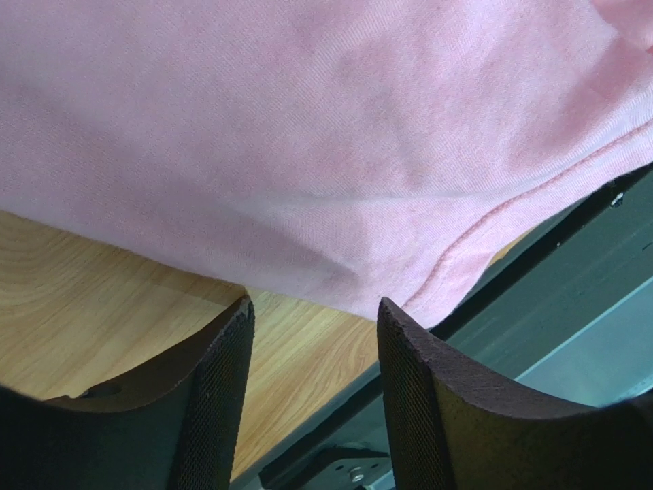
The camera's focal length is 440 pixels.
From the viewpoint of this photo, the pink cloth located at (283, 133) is 4.4 inches away.
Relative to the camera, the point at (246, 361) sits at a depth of 5.1 inches.
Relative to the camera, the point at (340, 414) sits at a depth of 10.0 inches.
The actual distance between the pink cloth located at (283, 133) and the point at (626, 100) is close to 3.9 inches.
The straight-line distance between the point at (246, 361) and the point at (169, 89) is 3.0 inches.
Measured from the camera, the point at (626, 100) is 5.1 inches away.
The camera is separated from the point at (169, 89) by 3.6 inches.
